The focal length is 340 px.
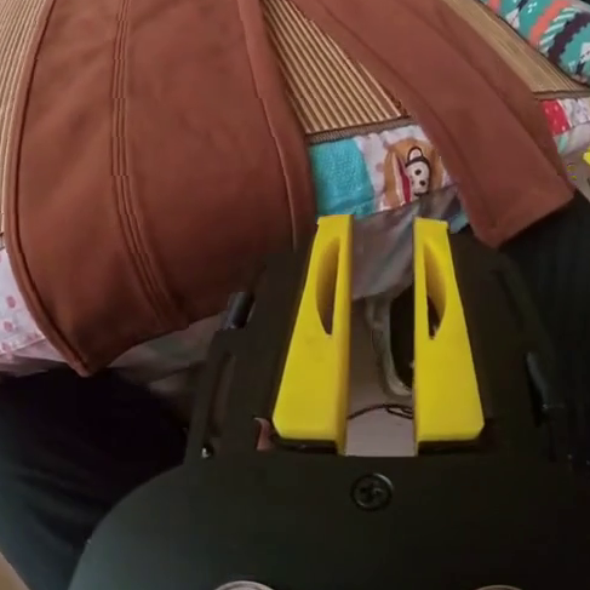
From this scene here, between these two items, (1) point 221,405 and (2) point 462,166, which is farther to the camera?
(2) point 462,166

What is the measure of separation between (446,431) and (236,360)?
0.161 feet

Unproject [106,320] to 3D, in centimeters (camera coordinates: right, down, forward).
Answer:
(-13.5, 2.2, 23.3)

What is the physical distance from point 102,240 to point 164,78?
0.439ft

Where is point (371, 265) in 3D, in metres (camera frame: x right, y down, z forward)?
(0.082, -0.031, 0.364)

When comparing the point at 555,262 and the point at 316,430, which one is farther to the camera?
the point at 555,262

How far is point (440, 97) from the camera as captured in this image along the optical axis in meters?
0.272

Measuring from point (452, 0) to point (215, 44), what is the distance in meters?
0.415

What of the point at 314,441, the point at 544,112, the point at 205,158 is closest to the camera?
the point at 314,441

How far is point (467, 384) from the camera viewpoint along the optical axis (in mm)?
67

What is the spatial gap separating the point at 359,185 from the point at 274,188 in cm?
7.7

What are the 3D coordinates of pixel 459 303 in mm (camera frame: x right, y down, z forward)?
(42, 3, 82)

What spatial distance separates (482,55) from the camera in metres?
0.295

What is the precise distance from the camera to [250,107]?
0.227m

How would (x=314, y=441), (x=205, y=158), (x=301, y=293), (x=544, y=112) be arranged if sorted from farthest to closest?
(x=544, y=112) → (x=205, y=158) → (x=301, y=293) → (x=314, y=441)

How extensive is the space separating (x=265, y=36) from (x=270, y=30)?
0.068 meters

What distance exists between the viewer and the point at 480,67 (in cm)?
29.1

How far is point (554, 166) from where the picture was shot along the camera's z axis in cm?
27.6

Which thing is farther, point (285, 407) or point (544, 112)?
point (544, 112)

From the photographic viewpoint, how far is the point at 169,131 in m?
0.221

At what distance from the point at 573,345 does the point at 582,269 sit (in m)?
0.086

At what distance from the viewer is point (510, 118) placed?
0.269 metres

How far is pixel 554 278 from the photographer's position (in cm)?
27.9
